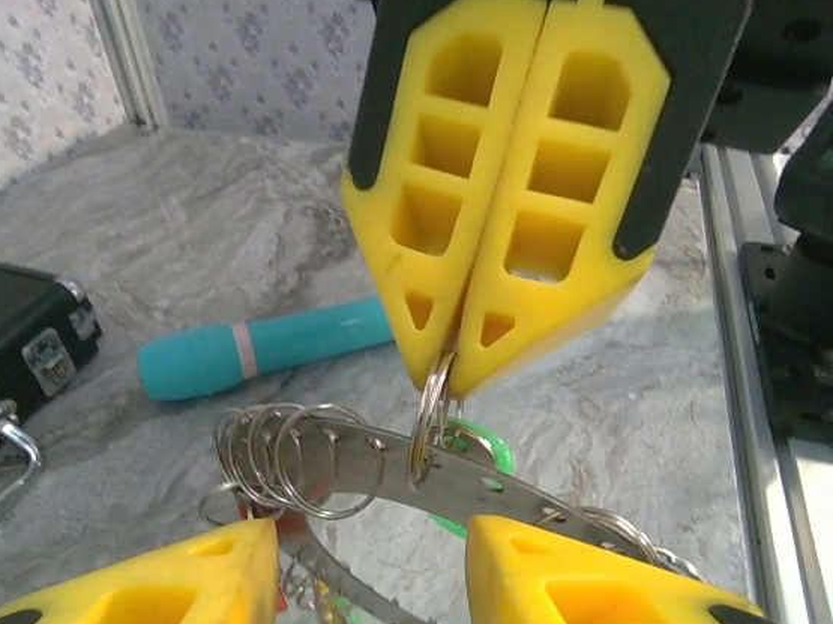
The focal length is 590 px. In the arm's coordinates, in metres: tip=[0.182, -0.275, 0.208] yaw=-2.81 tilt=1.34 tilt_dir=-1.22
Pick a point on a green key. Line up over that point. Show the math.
Green key: pixel (476, 452)
Spot straight below the gripper: below the image
Gap right in the image: about 0.021 m
Gap up in the image: about 0.025 m
Image right, in the arm's axes = (cos(yaw), sin(yaw)) = (cos(-2.81), sin(-2.81)) = (-0.946, -0.326)
Image up, in the arm's axes = (-sin(yaw), cos(yaw)) = (0.326, -0.946)
Move = gap right * image right + gap up * image up = 0.021 * (-0.946, -0.326) + 0.025 * (0.326, -0.946) = (-0.012, -0.030) m
Goal = tip + move = (0.182, -0.275) + (-0.012, -0.030) = (0.170, -0.305) m
Length of the move = sqrt((-0.012)^2 + (-0.030)^2) = 0.032 m
Lined up already (within 0.02 m)? 0.032 >= 0.02, so no
